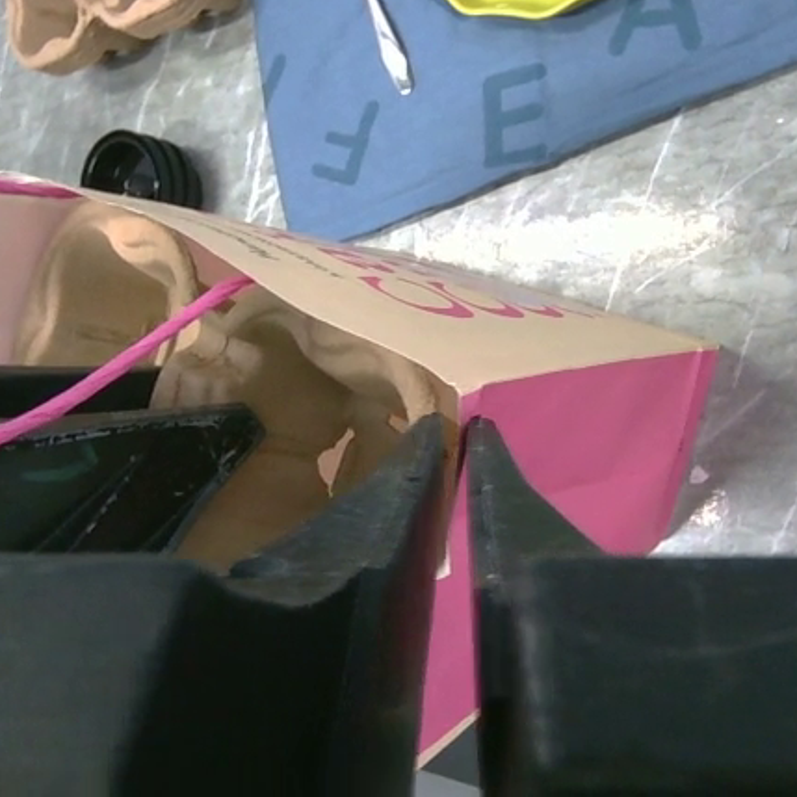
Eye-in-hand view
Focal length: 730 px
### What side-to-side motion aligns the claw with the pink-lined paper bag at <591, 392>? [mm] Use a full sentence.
With respect to the gripper tips, the lateral displacement of the pink-lined paper bag is 35 millimeters right.

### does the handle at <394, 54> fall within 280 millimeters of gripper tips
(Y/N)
N

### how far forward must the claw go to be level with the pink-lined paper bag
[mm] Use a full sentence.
Looking down the gripper's axis, the fingertips are behind the pink-lined paper bag by 35 millimeters.

